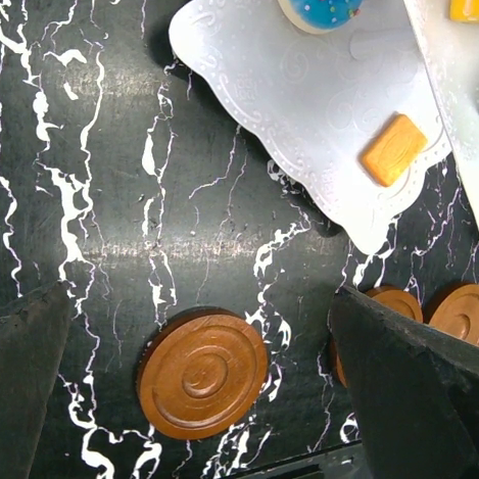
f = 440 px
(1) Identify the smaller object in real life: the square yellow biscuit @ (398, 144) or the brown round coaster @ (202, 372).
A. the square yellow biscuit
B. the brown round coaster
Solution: A. the square yellow biscuit
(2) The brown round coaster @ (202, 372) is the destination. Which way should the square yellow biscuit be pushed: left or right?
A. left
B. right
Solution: A. left
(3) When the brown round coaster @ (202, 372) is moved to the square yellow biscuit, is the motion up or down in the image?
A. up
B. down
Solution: A. up
